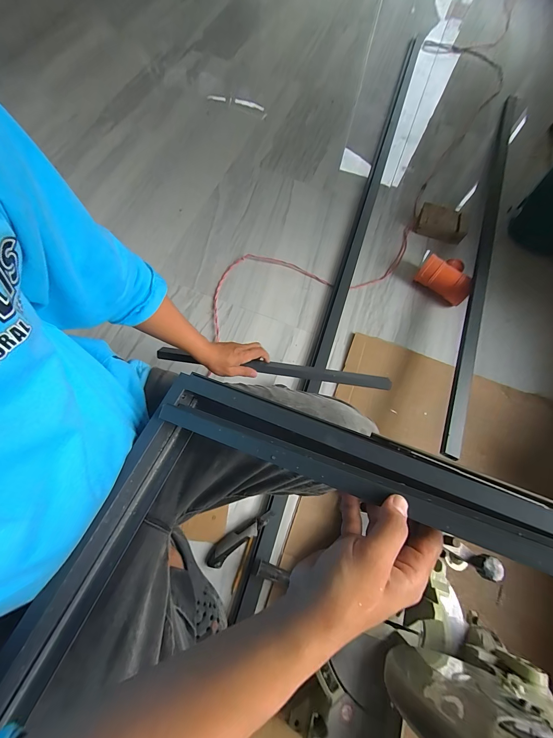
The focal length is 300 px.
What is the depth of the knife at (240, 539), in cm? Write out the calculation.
Edges: (207, 566), (270, 511)
Physical span parallel to the image plane ≈ 18.8 cm
Apparent span = √((270 − 207)² + (566 − 511)²) = 84 px
Depth = focal length × physical span / apparent span = 300 × 18.8 / 84 = 67.1 cm
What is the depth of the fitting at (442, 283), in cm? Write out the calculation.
Edges: (422, 262), (469, 293)
Physical span parallel to the image plane ≈ 17.5 cm
Apparent span = √((469 − 422)² + (293 − 262)²) = 56 px
Depth = focal length × physical span / apparent span = 300 × 17.5 / 56 = 93.8 cm
